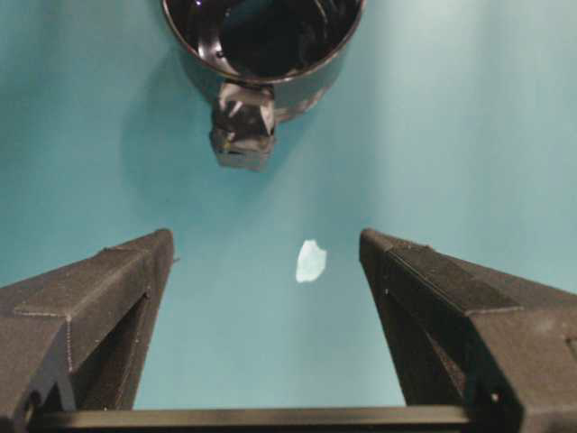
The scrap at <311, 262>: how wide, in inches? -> Close to 0.5 inches.
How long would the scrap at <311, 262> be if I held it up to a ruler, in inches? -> It comes to about 0.7 inches.
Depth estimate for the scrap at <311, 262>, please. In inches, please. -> 10.0 inches, roughly.
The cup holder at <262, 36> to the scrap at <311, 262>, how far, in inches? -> Straight line: 4.0 inches.
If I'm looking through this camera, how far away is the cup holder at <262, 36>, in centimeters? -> Looks like 25.5 centimeters.
